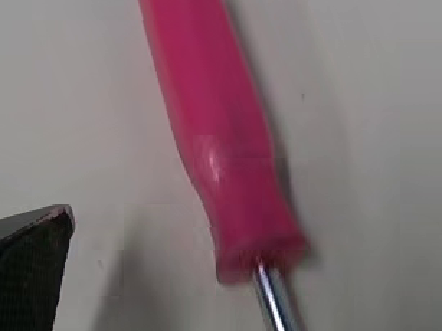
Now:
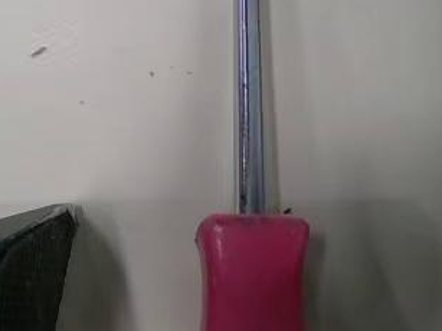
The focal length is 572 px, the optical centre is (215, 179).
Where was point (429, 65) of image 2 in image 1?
out of view
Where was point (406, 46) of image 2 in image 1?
out of view
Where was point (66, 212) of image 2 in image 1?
on the gripper
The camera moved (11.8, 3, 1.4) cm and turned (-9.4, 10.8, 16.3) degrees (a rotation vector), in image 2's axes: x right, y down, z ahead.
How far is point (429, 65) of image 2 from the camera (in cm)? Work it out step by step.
Same point in image 1: out of view, so can't triangulate
Depth by eye ≈ 11.3 cm
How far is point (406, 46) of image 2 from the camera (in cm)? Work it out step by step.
Same point in image 1: out of view, so can't triangulate
Depth by eye ≈ 11.5 cm
